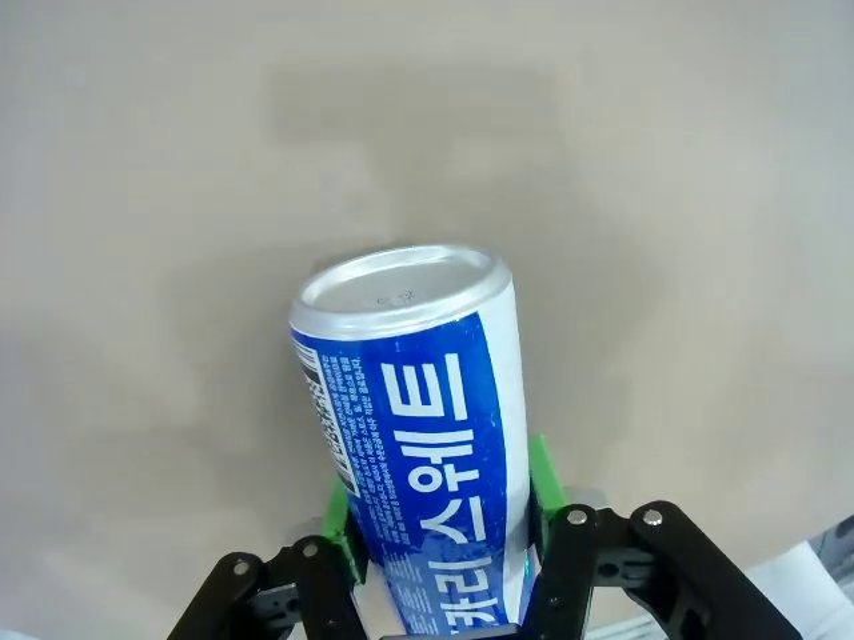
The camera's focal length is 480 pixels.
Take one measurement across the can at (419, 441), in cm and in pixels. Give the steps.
Physical span ≈ 4.7 cm
Endpoints: (333, 457), (525, 423)
Apparent span = √((525 - 333)² + (457 - 423)²) = 195 px
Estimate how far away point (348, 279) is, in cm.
11.3
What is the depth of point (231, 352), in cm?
14.2
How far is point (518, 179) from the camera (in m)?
0.135
